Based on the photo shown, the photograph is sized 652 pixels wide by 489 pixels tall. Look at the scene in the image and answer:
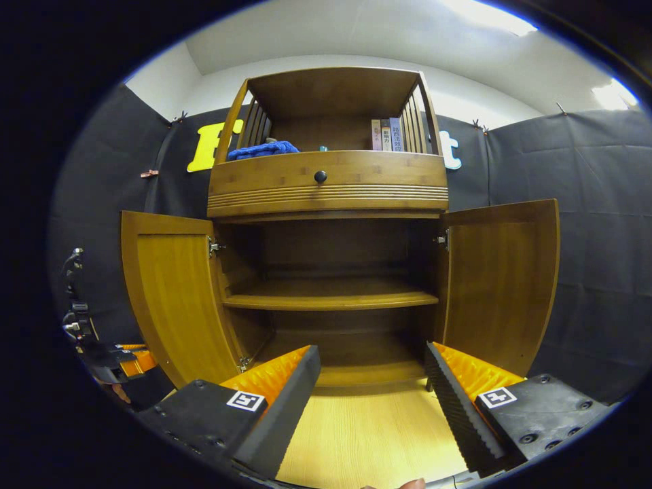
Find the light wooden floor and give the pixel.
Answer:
(367, 435)

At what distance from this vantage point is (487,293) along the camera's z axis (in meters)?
0.290

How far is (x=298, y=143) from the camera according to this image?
84.5 cm

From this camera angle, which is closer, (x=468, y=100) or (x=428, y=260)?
(x=428, y=260)

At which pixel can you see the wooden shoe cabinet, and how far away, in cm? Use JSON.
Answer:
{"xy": [330, 187], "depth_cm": 44.6}

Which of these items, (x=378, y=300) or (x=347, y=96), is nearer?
(x=378, y=300)

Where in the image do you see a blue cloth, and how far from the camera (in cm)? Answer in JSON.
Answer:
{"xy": [263, 149], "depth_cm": 49.9}

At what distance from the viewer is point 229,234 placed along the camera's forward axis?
57.8cm

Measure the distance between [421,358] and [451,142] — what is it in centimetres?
125.4

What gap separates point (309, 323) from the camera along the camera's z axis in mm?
867

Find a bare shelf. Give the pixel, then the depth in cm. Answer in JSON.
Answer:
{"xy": [333, 299], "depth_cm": 52.1}

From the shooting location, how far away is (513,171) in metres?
0.811

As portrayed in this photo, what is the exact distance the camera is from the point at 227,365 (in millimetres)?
427

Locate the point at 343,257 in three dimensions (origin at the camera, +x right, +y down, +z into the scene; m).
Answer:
(0.067, 0.058, 0.839)

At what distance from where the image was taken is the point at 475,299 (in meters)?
0.322

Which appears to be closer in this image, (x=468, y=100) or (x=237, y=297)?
(x=237, y=297)

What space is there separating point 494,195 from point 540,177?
1.111 feet

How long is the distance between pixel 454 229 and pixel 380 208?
166 mm

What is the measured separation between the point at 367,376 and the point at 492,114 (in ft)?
6.456

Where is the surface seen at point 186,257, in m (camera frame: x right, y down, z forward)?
(-0.284, 0.027, 0.372)

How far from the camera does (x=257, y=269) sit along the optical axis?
2.562ft
